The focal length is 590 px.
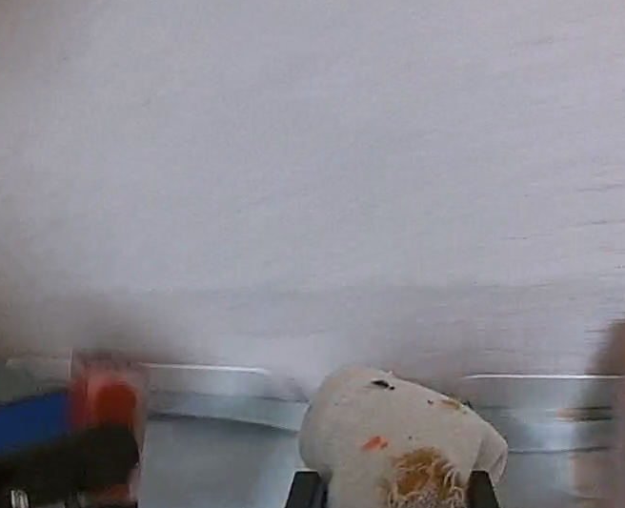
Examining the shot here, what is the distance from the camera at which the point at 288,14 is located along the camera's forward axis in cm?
20.4

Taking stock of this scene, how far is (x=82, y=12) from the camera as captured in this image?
21.5 centimetres

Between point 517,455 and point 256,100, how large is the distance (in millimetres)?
242

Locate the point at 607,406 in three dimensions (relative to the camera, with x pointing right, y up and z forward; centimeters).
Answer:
(16.8, -8.4, 29.6)

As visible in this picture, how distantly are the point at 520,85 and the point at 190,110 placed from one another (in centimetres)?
13.2

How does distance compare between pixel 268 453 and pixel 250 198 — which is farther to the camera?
pixel 268 453

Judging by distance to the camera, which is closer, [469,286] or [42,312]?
[469,286]

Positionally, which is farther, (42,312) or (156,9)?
(42,312)

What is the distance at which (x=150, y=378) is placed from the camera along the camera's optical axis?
1.257ft

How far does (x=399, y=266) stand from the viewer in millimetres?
270

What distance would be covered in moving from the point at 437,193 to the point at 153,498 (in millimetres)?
278

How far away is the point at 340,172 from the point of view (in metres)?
0.243

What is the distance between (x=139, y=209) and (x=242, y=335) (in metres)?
0.098

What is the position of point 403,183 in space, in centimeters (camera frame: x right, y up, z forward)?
(3.7, 2.9, 23.9)

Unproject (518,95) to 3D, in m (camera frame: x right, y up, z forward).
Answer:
(0.073, 0.060, 0.200)

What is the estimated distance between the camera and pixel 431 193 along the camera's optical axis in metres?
0.239

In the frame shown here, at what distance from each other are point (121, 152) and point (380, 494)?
20.4cm

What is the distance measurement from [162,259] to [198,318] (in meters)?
0.046

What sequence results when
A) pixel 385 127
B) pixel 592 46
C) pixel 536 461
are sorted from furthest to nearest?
1. pixel 536 461
2. pixel 385 127
3. pixel 592 46

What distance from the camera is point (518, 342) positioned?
0.287 m

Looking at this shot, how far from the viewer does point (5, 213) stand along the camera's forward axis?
292 millimetres

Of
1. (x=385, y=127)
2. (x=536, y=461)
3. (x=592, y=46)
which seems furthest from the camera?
(x=536, y=461)

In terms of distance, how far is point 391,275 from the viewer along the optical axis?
10.86 inches
